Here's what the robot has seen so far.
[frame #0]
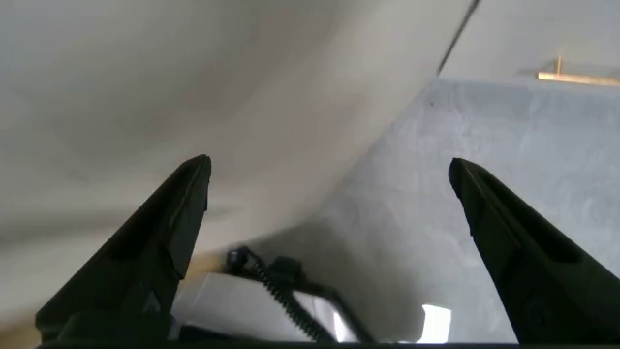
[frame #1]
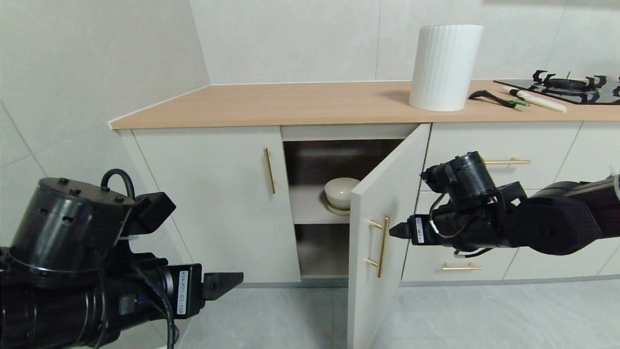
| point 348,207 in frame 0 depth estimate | 74.1 cm |
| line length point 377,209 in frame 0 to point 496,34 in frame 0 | 41.1 cm |
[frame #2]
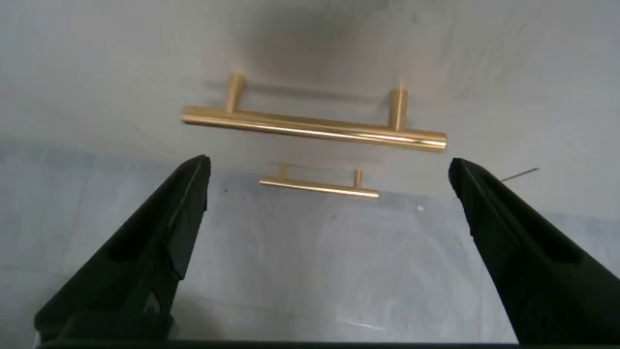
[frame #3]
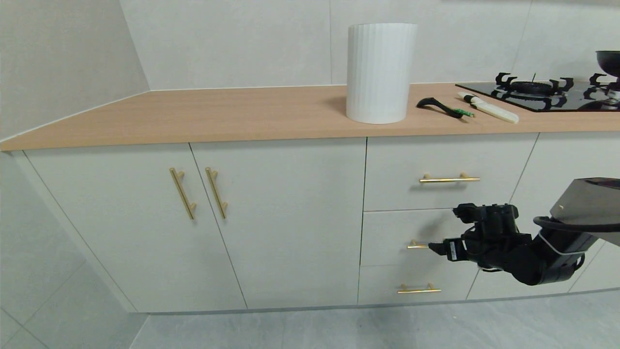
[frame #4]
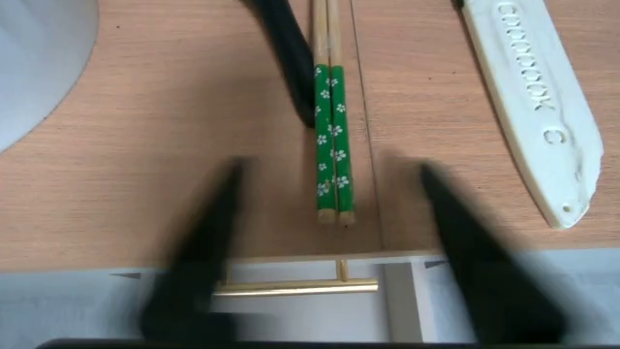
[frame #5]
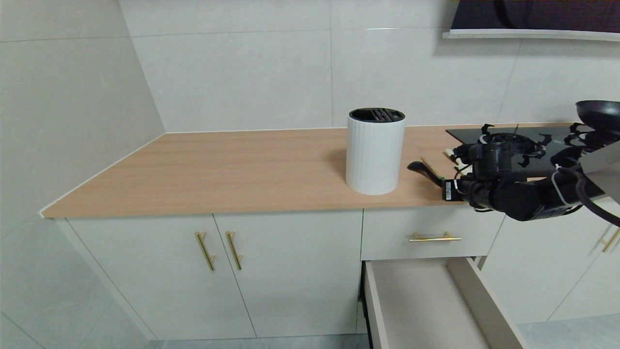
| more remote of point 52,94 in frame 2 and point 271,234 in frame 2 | Point 271,234 in frame 2 |
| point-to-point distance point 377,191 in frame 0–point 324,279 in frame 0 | 24.0 cm |
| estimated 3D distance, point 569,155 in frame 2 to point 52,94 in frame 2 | 45.2 cm |
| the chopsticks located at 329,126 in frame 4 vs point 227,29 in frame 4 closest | The chopsticks located at 329,126 in frame 4 |
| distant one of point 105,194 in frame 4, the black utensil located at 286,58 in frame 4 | The black utensil located at 286,58 in frame 4 |
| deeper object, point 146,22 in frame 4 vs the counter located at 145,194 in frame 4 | Point 146,22 in frame 4 |
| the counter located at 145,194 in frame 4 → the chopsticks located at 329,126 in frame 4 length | 9.3 cm |
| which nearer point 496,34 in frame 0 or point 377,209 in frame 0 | Point 496,34 in frame 0 |
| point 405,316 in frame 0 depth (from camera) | 70.6 cm |
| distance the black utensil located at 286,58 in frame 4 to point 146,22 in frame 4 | 9.4 cm |
